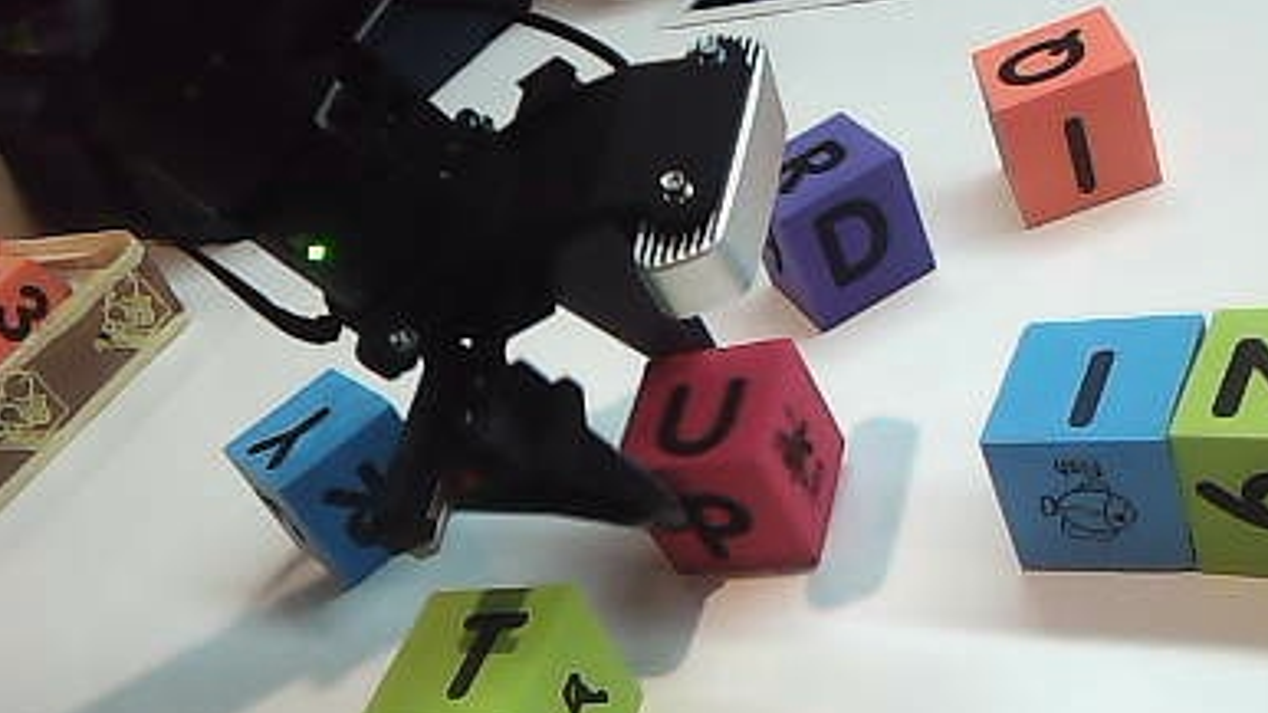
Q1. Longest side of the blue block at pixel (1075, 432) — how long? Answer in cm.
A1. 7.0

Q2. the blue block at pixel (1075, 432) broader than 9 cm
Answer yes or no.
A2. No.

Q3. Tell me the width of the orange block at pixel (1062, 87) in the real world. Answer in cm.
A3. 5.1

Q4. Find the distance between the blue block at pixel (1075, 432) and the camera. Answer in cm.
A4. 39.0

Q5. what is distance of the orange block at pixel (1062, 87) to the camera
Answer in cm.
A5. 52.3

